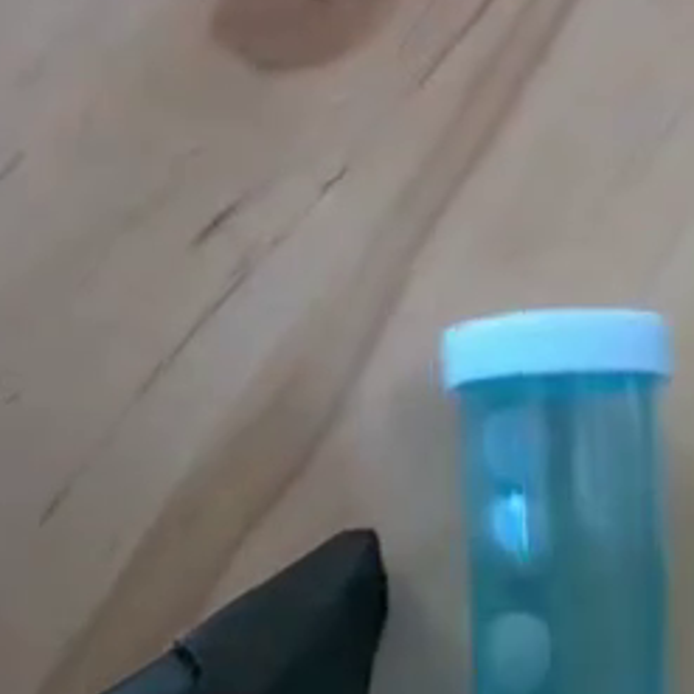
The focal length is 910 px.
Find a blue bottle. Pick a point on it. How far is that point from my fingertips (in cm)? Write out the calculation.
Where the fingertips would meet: at (568, 582), depth ≈ 11.0 cm
Blue bottle: at (554, 616), depth ≈ 10.5 cm
Ahead = object depth - fingertip depth = 10.5 - 11.0 = -0.5 cm
Right of the fingertips ≈ -0.2 cm
Down from the fingertips ≈ 0.3 cm
Distance = √(ahead² + right² + down²) = √((-0.5)² + (-0.2)² + 0.3²) = 0.6 cm
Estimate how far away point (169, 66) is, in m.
0.113
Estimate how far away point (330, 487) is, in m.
0.115
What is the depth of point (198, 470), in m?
0.109
